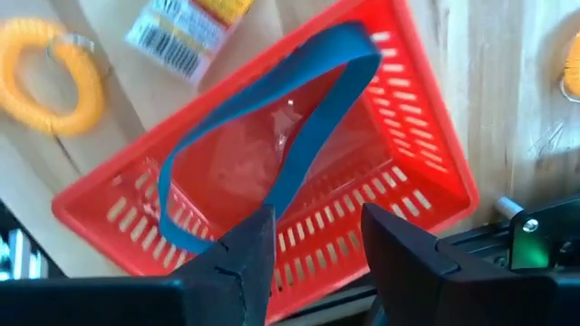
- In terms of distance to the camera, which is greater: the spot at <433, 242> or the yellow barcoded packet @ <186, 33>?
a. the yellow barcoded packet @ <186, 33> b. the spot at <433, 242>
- a. the yellow barcoded packet @ <186, 33>
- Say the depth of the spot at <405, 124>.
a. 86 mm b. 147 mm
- b. 147 mm
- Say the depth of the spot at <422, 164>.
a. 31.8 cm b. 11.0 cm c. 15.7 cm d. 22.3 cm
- c. 15.7 cm
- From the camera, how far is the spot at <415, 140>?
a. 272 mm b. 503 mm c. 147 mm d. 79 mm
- c. 147 mm
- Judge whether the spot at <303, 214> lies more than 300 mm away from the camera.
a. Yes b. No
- b. No
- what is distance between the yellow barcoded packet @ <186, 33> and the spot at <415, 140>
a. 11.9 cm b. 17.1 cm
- a. 11.9 cm
